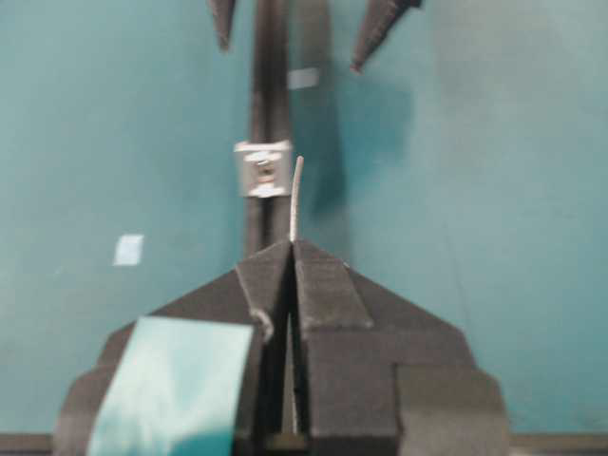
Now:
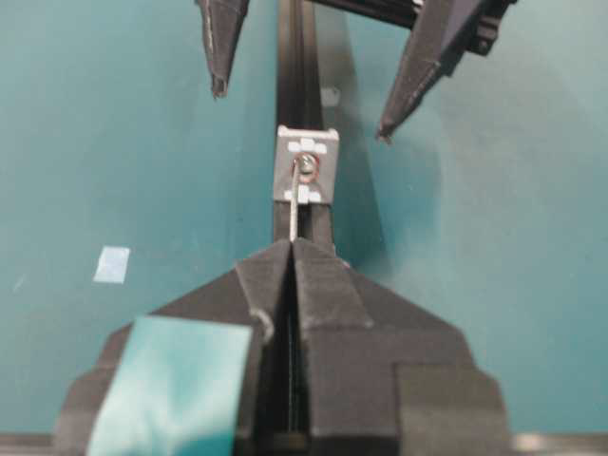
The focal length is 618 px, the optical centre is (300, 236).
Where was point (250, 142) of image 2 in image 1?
[238, 130]
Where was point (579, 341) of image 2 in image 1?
[507, 291]
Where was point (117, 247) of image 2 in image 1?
[130, 235]
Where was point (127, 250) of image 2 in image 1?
[138, 237]
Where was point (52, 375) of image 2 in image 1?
[86, 342]
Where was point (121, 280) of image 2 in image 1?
[134, 263]
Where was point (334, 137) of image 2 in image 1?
[287, 146]
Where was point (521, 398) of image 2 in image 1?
hidden
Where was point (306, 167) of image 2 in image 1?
[267, 168]
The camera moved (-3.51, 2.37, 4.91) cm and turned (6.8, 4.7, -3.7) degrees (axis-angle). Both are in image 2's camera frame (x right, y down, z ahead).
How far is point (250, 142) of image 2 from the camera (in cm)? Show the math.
In image 1: (238, 130)
Lens distortion: small
Corrected for the turn = (238, 130) rotated by (-6.8, -4.7, 3.7) degrees = (192, 198)
Disparity in x = 192 - 250 = -58 px
Pixels from centre = 192 - 300 = -108 px
Depth = (focal length * move right - pixels from centre * move ahead) / disparity = (618 * (-3.51) - (-108) * 4.91) / (-58) = (-2169.18 - (-530.28)) / (-58) = -1638.9 / (-58) = 28.3 cm
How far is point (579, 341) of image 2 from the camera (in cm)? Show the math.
In image 1: (507, 291)
Lens distortion: small
Corrected for the turn = (507, 291) rotated by (-6.8, -4.7, 3.7) degrees = (449, 376)
Disparity in x = 449 - 579 = -130 px
Pixels from centre = 449 - 300 = 149 px
Depth = (focal length * move right - pixels from centre * move ahead) / disparity = (618 * (-3.51) - 149 * 4.91) / (-130) = (-2169.18 - 731.59) / (-130) = -2900.77 / (-130) = 22.3 cm
